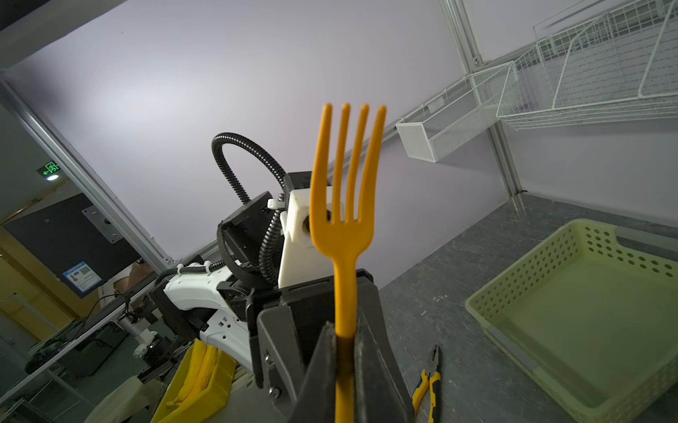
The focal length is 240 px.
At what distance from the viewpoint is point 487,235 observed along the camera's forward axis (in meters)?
0.695

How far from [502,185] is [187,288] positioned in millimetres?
921

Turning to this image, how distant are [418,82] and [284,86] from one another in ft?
1.253

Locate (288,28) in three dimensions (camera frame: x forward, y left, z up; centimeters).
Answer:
(60.7, 13.9, 41.9)

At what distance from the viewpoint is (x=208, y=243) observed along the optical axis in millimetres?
676

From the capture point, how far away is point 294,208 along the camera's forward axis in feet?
0.455

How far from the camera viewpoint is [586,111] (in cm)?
37.4

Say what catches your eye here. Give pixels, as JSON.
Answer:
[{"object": "orange fork", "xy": [344, 226]}]

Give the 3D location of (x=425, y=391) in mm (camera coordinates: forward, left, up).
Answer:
(441, -153, -327)

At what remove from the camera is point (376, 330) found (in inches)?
6.14

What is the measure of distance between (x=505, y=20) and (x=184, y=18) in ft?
2.515

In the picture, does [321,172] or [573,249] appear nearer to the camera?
[321,172]

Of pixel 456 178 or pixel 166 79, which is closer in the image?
pixel 166 79

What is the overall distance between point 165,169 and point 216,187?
5.02 inches

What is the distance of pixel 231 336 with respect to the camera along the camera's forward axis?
1.404 ft

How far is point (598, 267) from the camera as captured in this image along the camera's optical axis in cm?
46.4

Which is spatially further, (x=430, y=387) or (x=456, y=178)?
(x=456, y=178)

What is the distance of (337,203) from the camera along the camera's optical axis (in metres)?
0.087
